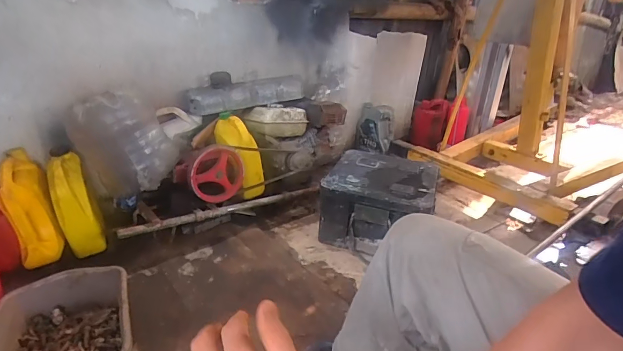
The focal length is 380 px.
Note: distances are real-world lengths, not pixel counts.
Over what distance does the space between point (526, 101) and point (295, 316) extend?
1.37 metres

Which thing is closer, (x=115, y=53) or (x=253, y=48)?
(x=115, y=53)

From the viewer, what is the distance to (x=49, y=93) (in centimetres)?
116.4

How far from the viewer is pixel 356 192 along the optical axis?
1.24 meters

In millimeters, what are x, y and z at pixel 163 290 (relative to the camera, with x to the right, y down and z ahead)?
(-420, 325, 1069)

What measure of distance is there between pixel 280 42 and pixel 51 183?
955 millimetres

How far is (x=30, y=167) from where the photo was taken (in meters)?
1.09

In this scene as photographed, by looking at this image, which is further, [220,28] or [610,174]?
[610,174]

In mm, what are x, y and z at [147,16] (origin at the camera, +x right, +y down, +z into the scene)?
(-511, -492, 1169)

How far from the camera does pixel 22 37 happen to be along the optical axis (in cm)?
104.8

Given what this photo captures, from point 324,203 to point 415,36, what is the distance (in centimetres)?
122.1

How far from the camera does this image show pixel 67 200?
108.9cm

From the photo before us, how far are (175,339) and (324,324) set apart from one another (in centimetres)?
37.8

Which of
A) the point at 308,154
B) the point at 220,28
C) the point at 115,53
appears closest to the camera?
the point at 115,53

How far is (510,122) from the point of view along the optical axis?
216.8 centimetres

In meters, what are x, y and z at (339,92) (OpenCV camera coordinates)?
(0.136, -0.407, 1.848)

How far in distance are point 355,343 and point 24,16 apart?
46.23 inches

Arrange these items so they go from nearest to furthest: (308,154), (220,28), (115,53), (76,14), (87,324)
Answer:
(87,324) → (76,14) → (115,53) → (220,28) → (308,154)

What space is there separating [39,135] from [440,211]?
4.844 ft

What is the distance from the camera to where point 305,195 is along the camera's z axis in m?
1.61

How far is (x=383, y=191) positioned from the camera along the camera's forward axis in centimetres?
124.3

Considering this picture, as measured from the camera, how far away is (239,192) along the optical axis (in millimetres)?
1338

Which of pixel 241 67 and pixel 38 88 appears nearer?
pixel 38 88
